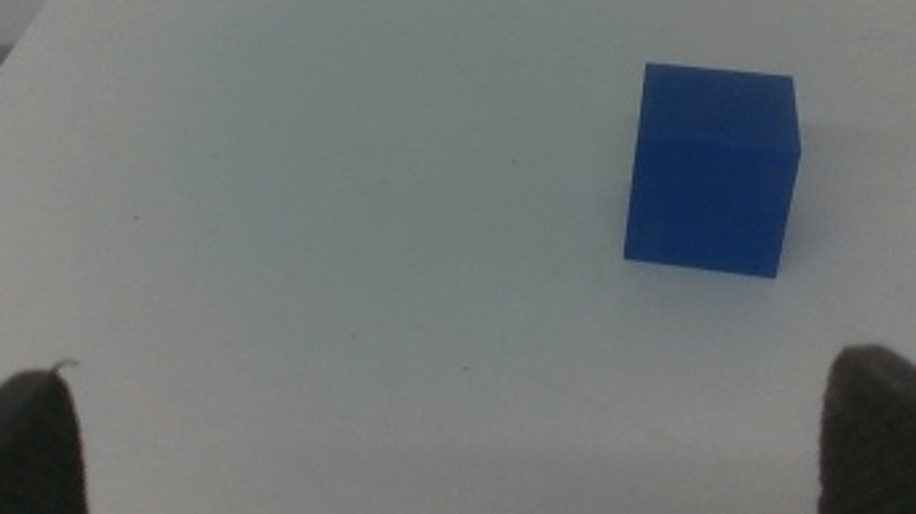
how far away is the blue cube from the camera in this shot
I need it in centimetres. -> About 38.2 centimetres from the camera.
Tell me how wide the blue cube is. I need it in centimetres. -> Probably around 4.8 centimetres.
